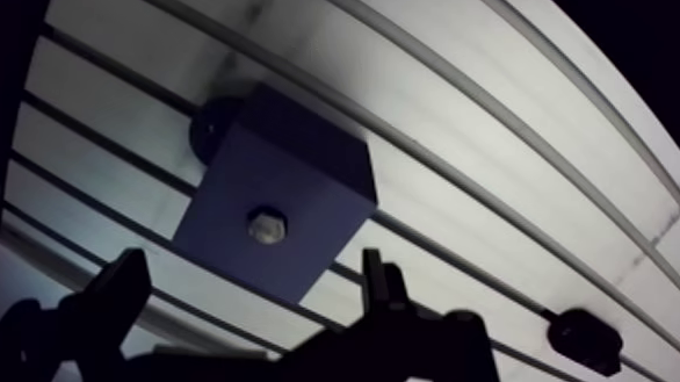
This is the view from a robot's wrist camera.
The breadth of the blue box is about 74mm.
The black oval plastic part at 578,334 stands 36mm high.
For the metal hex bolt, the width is 19mm.
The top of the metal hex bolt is 73mm above the work surface.
